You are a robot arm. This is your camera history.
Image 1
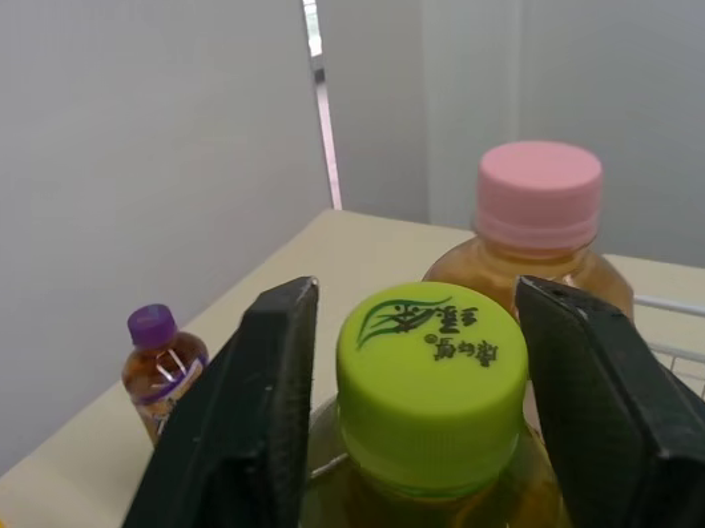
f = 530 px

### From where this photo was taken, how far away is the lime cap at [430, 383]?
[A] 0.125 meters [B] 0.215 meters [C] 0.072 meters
C

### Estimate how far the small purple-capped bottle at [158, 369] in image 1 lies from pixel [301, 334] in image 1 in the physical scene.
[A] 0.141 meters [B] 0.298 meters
B

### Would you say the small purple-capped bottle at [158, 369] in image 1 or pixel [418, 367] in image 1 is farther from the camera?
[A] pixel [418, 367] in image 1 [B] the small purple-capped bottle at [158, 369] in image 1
B

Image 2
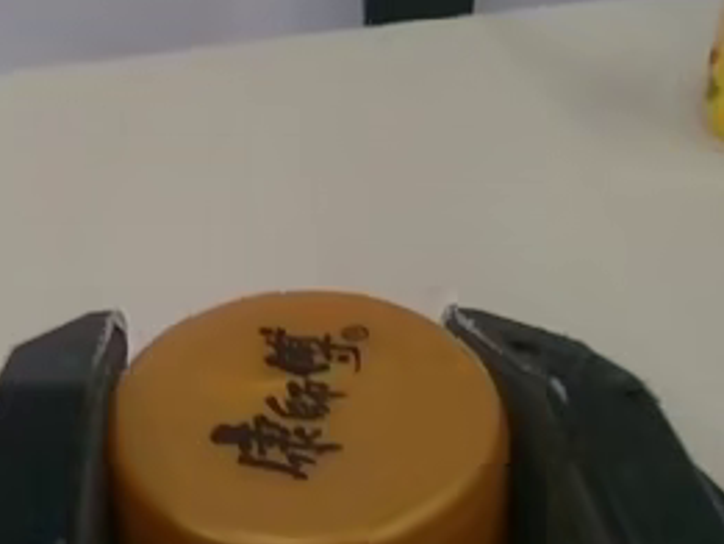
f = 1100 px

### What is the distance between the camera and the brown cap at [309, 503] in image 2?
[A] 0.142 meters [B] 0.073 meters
B

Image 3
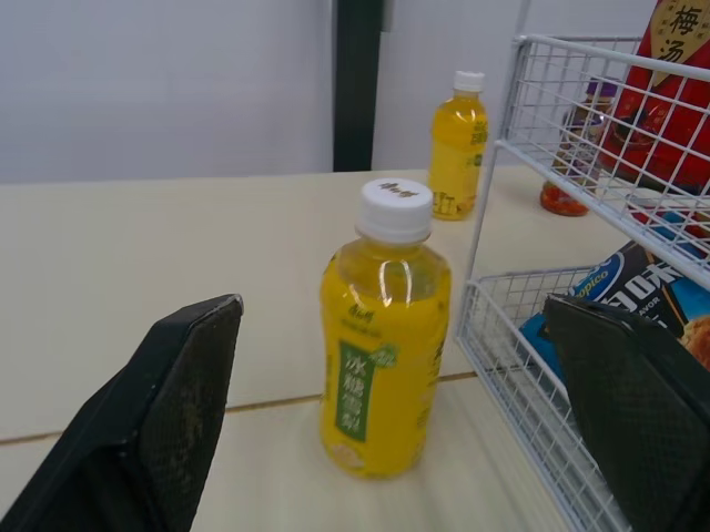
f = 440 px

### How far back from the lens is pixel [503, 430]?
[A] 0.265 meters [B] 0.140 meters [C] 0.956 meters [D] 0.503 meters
A

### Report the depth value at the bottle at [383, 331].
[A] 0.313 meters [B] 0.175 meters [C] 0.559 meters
B

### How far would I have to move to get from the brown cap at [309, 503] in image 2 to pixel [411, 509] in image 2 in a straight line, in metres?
0.007 meters

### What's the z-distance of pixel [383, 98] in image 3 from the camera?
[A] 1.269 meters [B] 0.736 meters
B

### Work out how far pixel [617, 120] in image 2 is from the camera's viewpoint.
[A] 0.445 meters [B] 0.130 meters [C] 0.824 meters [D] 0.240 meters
A

